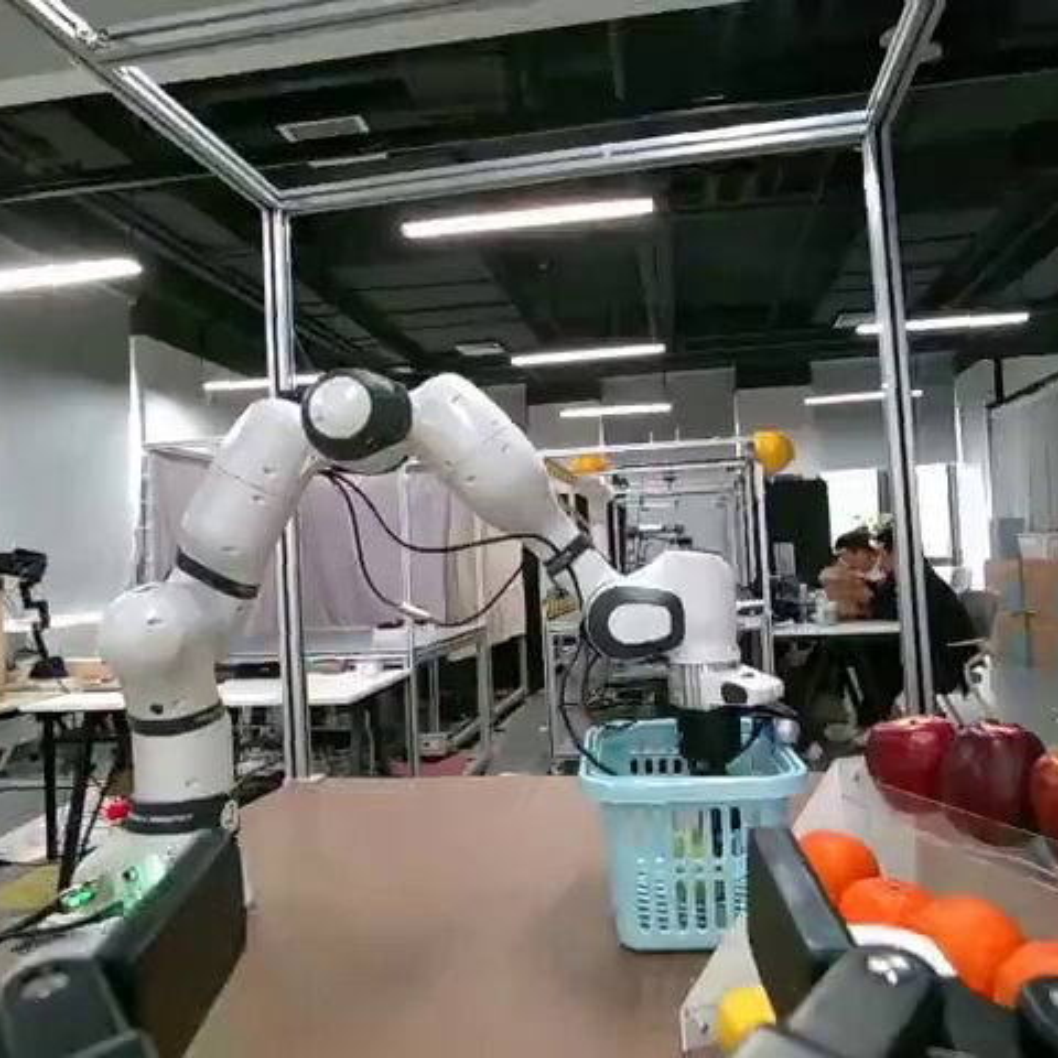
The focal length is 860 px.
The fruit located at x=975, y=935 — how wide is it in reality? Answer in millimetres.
58 mm
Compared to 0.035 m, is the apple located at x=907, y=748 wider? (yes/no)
Yes
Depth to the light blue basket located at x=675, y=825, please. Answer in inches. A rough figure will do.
33 in
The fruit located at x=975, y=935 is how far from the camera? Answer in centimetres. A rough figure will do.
52 cm
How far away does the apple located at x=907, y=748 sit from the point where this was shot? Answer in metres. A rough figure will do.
0.66 m
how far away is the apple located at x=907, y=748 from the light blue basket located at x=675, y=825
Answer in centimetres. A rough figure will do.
26 cm
